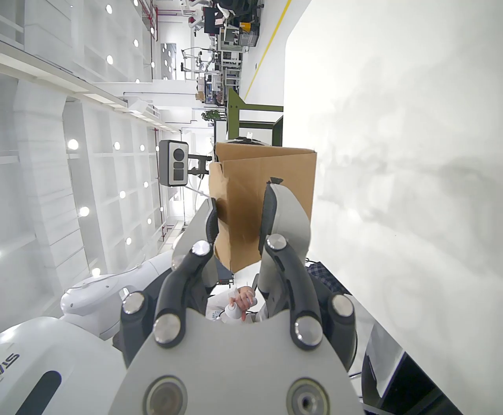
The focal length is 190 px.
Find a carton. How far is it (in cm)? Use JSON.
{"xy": [244, 172], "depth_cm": 12.5}
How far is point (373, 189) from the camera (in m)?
0.269
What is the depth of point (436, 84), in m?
0.171
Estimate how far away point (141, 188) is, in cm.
589.1
